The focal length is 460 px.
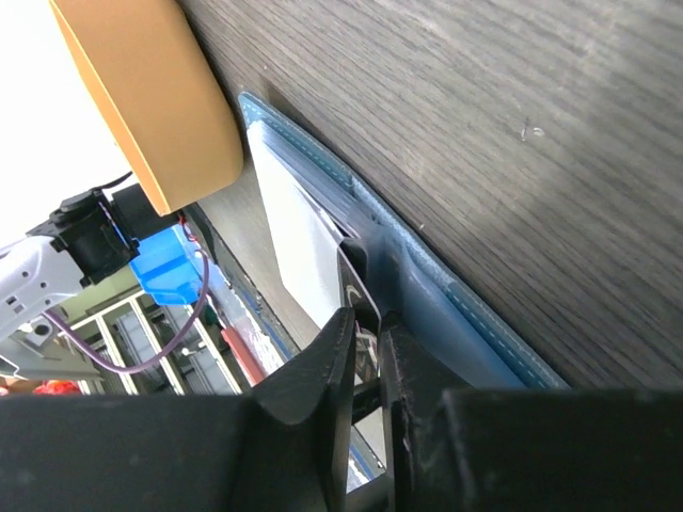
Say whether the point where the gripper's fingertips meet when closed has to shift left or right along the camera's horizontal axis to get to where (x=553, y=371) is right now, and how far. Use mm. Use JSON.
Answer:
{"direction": "right", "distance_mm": 38}

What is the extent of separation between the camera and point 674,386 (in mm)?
71

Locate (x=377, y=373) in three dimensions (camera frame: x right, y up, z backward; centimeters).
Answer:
(1.2, -3.9, -15.2)

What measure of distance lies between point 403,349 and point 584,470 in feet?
0.248

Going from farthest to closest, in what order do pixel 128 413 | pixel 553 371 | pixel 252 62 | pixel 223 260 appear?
pixel 223 260, pixel 252 62, pixel 553 371, pixel 128 413

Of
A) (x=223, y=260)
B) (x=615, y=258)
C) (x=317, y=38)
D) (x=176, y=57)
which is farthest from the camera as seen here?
(x=223, y=260)

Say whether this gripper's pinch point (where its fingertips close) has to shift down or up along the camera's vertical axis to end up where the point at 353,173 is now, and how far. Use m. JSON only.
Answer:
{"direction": "up", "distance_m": 0.044}

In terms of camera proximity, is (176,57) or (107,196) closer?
(176,57)

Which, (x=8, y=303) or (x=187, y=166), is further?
(x=8, y=303)

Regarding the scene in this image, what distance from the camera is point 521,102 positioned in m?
0.071

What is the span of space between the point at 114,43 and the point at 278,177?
0.285ft

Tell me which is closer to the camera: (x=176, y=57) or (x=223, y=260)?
(x=176, y=57)

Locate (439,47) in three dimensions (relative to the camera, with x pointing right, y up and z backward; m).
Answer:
(0.017, 0.037, -0.081)

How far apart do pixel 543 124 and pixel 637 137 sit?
0.015m

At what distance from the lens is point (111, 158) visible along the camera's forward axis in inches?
32.83

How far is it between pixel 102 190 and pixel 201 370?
401.7 cm

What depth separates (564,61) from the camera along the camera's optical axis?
0.061 meters

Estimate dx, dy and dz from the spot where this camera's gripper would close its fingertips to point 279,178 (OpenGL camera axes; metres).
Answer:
(-0.028, 0.045, -0.004)

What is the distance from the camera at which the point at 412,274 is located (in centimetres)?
12.2

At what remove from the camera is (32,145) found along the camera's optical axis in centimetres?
74.0

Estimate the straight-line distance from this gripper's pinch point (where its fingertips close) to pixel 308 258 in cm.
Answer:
3.4

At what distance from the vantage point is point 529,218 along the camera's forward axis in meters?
0.082

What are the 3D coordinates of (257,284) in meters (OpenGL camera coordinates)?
(-0.073, -0.025, -0.417)

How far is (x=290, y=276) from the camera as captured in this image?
0.207 metres

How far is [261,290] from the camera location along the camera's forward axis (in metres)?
0.411

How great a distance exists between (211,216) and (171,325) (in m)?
4.446

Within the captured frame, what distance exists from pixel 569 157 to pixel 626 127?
0.42 inches
